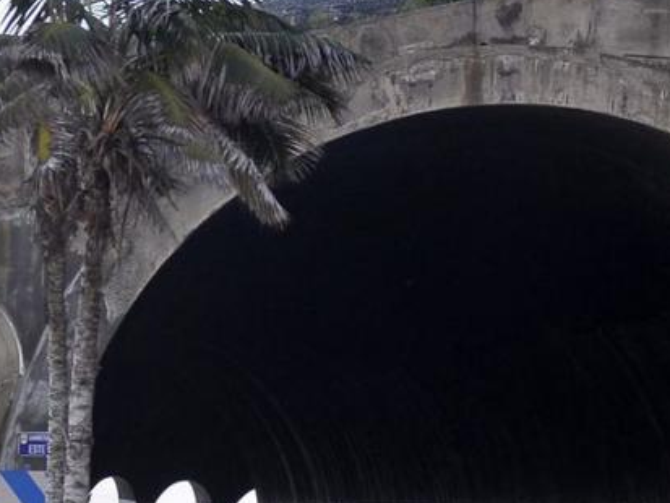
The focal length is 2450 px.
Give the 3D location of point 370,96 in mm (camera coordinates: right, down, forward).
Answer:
(394, -1707, 26994)

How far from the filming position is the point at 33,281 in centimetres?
2725

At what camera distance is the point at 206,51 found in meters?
24.5

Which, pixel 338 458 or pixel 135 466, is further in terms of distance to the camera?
pixel 135 466

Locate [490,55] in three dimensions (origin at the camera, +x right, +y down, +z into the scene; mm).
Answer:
(1723, -2165, 27044)

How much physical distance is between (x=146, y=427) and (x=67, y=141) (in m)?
40.7

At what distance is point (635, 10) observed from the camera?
2804 cm

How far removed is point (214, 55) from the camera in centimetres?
2445

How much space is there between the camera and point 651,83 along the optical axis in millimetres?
26772

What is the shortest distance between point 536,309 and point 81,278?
1208 centimetres

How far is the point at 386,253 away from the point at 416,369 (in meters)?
6.46

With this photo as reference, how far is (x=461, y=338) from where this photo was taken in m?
39.6

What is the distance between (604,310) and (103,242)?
11.0 meters

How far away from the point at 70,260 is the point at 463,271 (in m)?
10.5

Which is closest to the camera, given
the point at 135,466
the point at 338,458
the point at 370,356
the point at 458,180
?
the point at 458,180

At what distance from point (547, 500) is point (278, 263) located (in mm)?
6115

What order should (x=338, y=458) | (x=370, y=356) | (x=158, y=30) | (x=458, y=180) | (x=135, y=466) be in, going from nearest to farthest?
(x=158, y=30) < (x=458, y=180) < (x=370, y=356) < (x=338, y=458) < (x=135, y=466)

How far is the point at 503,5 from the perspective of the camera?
91.9ft

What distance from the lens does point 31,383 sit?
26.0 m

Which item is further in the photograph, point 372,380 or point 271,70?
point 372,380

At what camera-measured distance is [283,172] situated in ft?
85.1

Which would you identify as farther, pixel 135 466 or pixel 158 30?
pixel 135 466

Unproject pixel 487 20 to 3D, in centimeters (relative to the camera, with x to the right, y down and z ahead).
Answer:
(175, -265, 2800)
